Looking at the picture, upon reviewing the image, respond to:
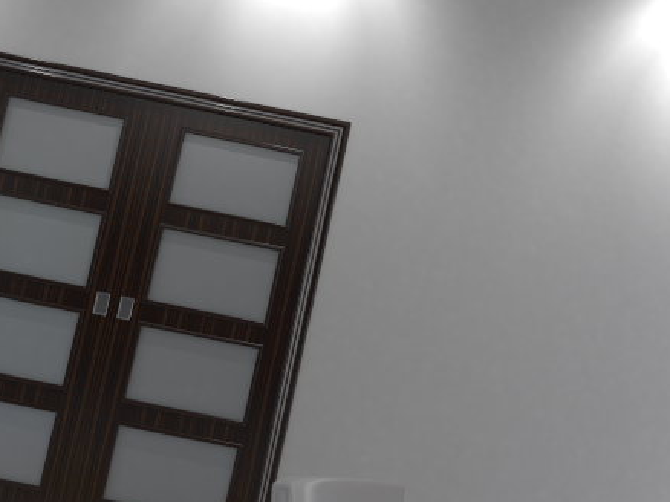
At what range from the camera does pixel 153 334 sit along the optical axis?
625 cm

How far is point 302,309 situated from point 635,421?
1.59 m

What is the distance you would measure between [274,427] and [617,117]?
2105 mm

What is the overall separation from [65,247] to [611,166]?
2522 millimetres

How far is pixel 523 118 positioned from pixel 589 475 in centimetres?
164

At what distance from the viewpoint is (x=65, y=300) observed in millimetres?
6259

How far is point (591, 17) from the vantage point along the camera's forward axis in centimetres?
621

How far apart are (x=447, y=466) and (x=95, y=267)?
182cm

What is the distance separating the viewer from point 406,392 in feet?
20.2

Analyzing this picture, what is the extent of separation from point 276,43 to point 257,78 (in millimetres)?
184

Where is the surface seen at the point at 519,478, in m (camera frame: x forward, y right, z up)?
(6.12, 0.83, -1.01)

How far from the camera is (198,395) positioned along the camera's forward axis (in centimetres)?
623

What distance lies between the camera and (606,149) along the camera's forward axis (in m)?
6.18

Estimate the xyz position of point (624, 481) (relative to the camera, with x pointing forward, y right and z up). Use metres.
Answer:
(6.11, 1.30, -1.03)

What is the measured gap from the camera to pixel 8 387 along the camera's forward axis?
6.25 meters

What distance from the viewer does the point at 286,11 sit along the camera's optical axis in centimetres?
626

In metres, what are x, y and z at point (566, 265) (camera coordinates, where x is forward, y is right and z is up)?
(6.16, 1.06, -0.07)

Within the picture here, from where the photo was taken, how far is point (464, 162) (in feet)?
20.3
